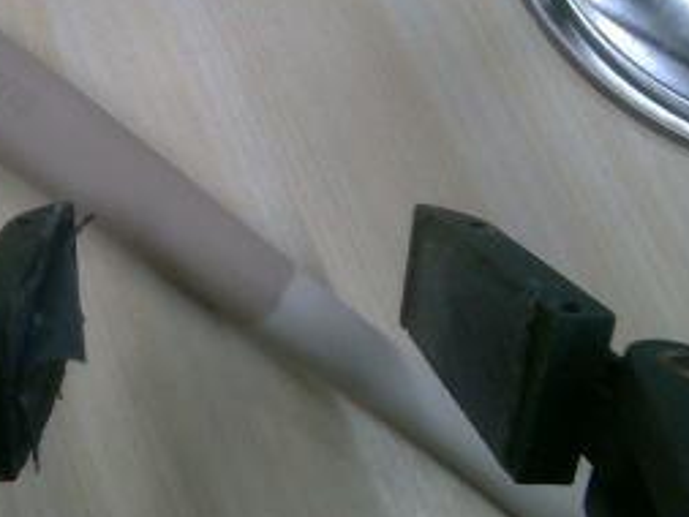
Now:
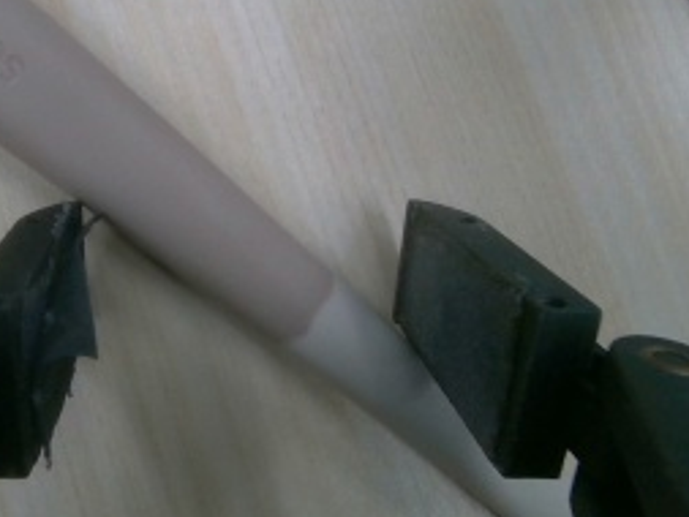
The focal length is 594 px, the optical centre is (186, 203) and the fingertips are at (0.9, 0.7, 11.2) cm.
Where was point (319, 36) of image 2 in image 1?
[270, 86]
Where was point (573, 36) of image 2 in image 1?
[473, 83]
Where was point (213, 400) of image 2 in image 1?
[197, 394]
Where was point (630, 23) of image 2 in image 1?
[516, 71]
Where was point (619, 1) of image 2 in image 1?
[506, 55]
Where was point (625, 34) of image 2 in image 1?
[513, 80]
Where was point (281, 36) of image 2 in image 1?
[240, 87]
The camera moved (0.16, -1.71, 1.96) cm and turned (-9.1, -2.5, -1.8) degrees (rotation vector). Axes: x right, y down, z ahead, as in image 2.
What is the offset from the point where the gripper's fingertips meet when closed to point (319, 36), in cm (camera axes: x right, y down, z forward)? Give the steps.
In image 1: (270, 86)
Lens distortion: small
With the camera's turn undone = (270, 86) rotated by (9.1, 2.5, 1.8) degrees = (307, -14)
Disparity in y = -14 - 36 = -50 px
Pixels from centre = -14 - 203 = -217 px
Depth = (focal length · move down - pixels from centre · move ahead) / disparity = (594 · (-1.71) - (-217) · 1.96) / (-50) = (-1015.74 - (-425.32)) / (-50) = -590.42 / (-50) = 11.8 cm
Right of the camera = (x - centre x) · depth / focal length = (319 - 186) · 11.8 / 594 = 2.6 cm
Down from the camera = (y - centre y) · depth / focal length = (36 - 203) · 11.8 / 594 = -3.3 cm
From the fingertips = (right, down, depth) - fingertips = (2.6, -3.3, 11.8) - (0.9, 0.7, 11.2) = (1.7, -4.0, 0.6) cm
Between the fingers? no
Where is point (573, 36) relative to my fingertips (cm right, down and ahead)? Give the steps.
In image 1: (473, 83)
Lens distortion: small
With the camera's turn undone = (473, 83) rotated by (9.1, 2.5, 1.8) degrees = (525, -13)
Disparity in y = -13 - 36 = -49 px
Pixels from centre = -13 - 203 = -216 px
Depth = (focal length · move down - pixels from centre · move ahead) / disparity = (594 · (-1.71) - (-216) · 1.96) / (-49) = (-1015.74 - (-423.36)) / (-49) = -592.38 / (-49) = 12.1 cm
Right of the camera = (x - centre x) · depth / focal length = (573 - 186) · 12.1 / 594 = 7.9 cm
Down from the camera = (y - centre y) · depth / focal length = (36 - 203) · 12.1 / 594 = -3.4 cm
From the fingertips = (right, down, depth) - fingertips = (7.9, -3.4, 12.1) - (0.9, 0.7, 11.2) = (7.0, -4.1, 0.9) cm
Between the fingers? no
